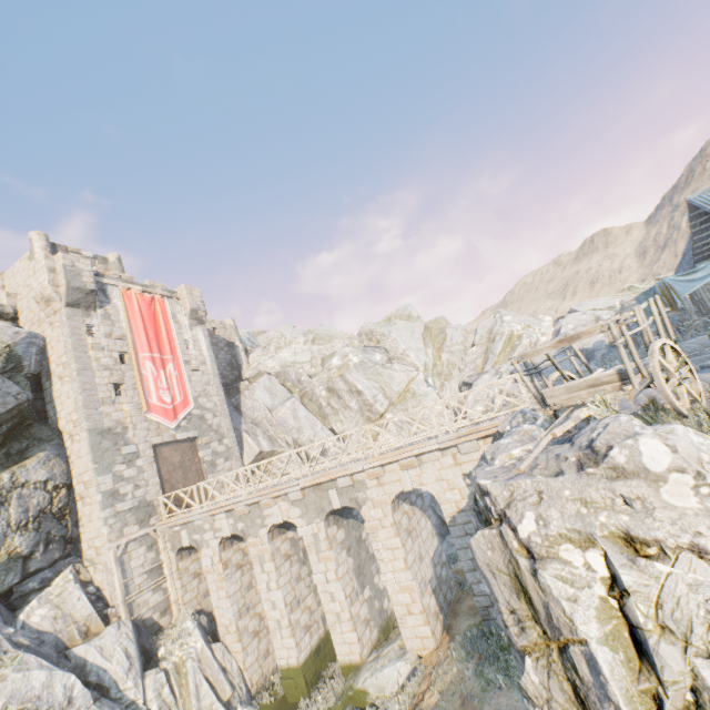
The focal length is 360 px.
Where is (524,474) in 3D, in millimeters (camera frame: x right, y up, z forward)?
(1984, -1399, 4164)

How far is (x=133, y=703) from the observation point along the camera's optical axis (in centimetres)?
1313

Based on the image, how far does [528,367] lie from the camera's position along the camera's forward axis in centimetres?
612

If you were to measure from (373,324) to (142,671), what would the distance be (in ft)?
103

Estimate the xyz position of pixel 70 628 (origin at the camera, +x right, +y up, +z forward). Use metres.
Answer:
(-11.07, -10.64, 13.81)

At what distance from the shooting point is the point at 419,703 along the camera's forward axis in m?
10.5

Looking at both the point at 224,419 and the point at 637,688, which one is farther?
the point at 224,419

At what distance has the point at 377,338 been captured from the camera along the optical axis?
3722 centimetres

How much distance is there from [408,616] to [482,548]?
10.9 meters

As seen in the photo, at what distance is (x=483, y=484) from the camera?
14.1 feet

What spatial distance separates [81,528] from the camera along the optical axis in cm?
1675

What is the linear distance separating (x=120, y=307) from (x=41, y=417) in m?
6.92

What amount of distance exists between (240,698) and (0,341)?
19449mm

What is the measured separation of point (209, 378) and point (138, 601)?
12838 mm

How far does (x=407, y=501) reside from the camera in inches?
579

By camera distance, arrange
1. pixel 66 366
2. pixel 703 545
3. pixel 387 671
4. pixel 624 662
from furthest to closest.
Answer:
pixel 66 366 → pixel 387 671 → pixel 624 662 → pixel 703 545

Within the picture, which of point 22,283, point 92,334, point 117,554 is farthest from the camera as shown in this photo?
point 22,283

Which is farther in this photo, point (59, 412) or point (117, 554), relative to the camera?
point (59, 412)

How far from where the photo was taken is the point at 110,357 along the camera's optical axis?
1919 cm

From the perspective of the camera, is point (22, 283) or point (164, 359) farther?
point (22, 283)

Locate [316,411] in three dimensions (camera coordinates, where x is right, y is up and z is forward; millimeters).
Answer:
(-3413, -4996, 31656)

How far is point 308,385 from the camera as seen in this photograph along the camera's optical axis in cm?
3331

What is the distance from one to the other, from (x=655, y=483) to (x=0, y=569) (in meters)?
20.4
